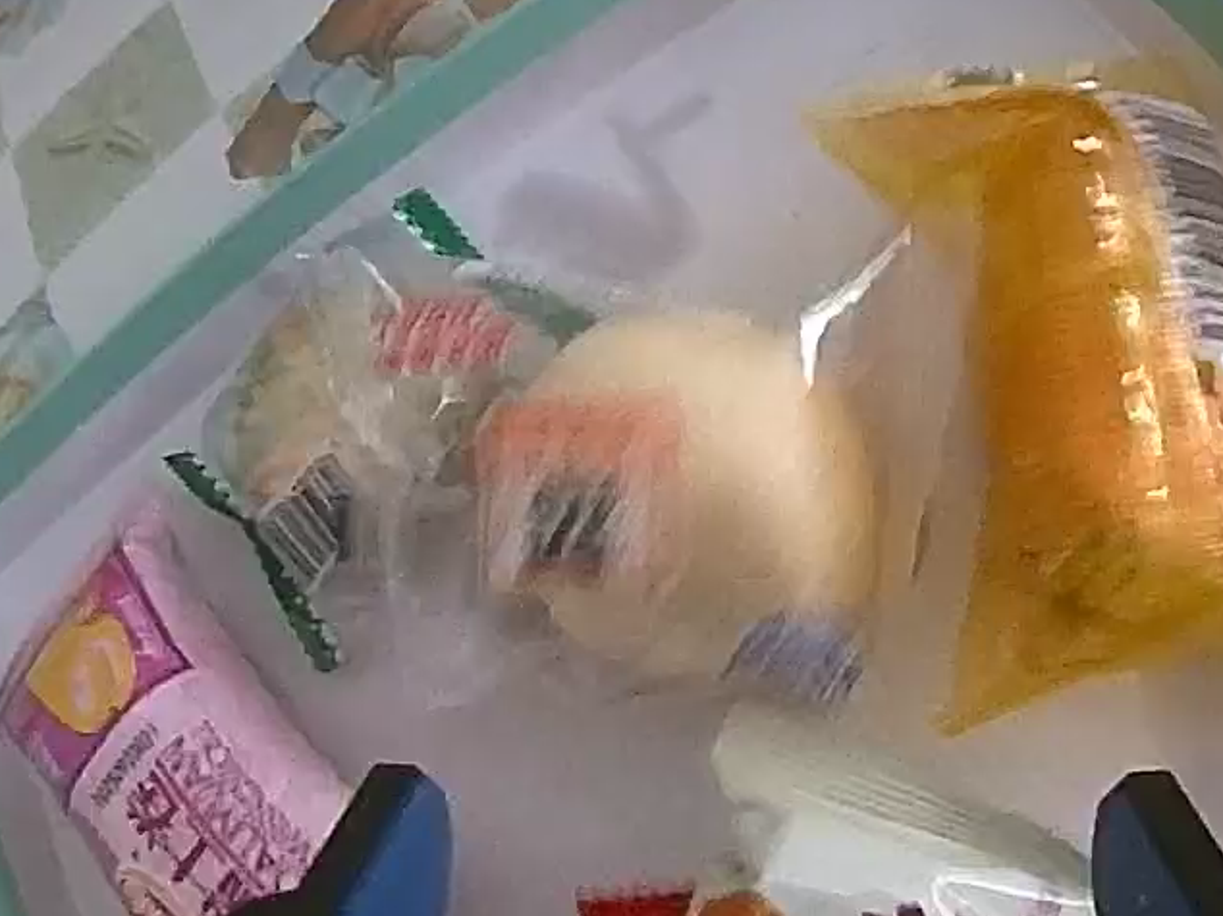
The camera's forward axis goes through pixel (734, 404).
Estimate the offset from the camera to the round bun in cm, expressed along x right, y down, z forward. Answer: (-1.0, 0.3, 15.8)
